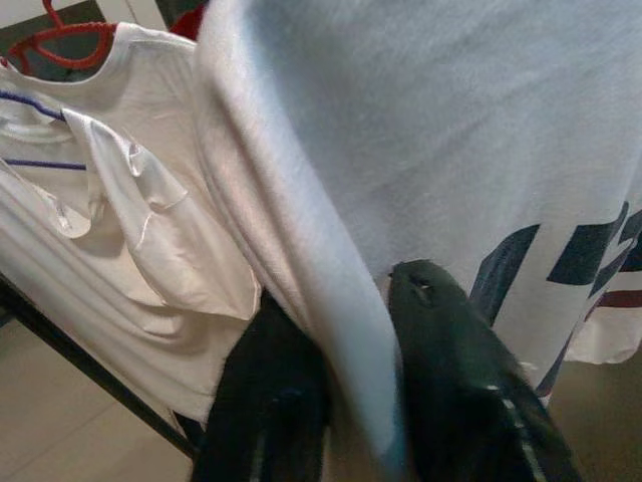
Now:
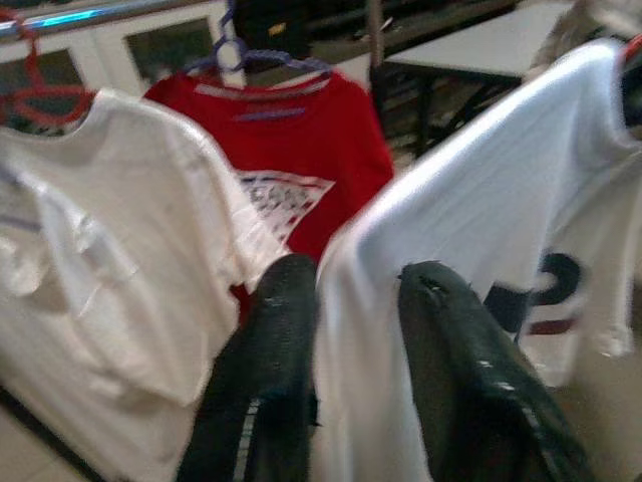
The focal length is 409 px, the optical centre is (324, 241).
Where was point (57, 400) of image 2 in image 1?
[117, 340]
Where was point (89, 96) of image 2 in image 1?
[111, 29]
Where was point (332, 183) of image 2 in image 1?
hidden
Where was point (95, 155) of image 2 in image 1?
[124, 94]
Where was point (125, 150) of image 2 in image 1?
[153, 86]
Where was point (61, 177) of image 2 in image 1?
[94, 121]
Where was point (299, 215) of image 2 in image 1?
hidden
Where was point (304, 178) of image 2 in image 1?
hidden
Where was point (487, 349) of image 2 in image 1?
on the gripper
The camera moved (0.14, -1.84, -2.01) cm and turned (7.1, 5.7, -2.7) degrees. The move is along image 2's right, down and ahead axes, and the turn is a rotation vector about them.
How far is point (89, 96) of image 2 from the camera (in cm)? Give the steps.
In image 1: (111, 29)
Lens distortion: small
With the camera's turn undone = (111, 29) rotated by (-7.1, -5.7, 2.7) degrees = (80, 69)
Parallax in y = 69 - 96 = -27 px
Pixels from centre = 69 - 241 = -172 px
Depth = (focal length × move down - pixels from centre × move ahead) / parallax = (409 × (-1.84) - (-172) × (-2.01)) / (-27) = (-752.56 - 345.72) / (-27) = -1098.28 / (-27) = 40.7 cm
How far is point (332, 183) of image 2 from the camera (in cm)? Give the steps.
In image 1: hidden, so can't triangulate
Depth ≈ 62.2 cm
